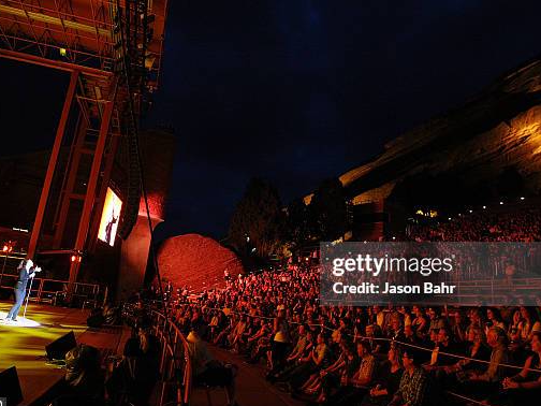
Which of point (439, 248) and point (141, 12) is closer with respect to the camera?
point (141, 12)

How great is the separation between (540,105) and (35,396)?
43.7m

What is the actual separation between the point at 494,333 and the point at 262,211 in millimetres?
28149

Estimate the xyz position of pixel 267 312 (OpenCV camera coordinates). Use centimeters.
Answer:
(-10, 349, 1251)

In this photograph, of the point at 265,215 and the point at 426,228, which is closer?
the point at 426,228

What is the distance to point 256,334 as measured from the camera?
1102 centimetres

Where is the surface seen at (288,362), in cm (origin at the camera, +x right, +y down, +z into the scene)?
(37, 343, 842)

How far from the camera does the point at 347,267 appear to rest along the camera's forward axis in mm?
17326

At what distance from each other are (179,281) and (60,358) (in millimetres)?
23802

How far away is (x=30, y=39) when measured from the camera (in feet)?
62.9

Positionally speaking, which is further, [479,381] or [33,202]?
[33,202]

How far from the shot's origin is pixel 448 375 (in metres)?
5.67

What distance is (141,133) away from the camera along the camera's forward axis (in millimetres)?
29109

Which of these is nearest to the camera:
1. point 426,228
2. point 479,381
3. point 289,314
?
point 479,381

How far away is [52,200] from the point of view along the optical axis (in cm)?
2416

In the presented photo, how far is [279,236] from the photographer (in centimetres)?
3211

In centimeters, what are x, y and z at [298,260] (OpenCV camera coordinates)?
(153, 312, 2127)

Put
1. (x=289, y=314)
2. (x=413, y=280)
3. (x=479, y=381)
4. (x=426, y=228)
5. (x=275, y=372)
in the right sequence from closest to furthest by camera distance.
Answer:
(x=479, y=381) → (x=275, y=372) → (x=289, y=314) → (x=413, y=280) → (x=426, y=228)

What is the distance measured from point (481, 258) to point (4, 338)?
50.1ft

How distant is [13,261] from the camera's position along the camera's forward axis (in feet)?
59.3

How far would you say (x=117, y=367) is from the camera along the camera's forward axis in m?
5.31

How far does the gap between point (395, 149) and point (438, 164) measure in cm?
1424

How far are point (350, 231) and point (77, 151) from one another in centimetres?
2339
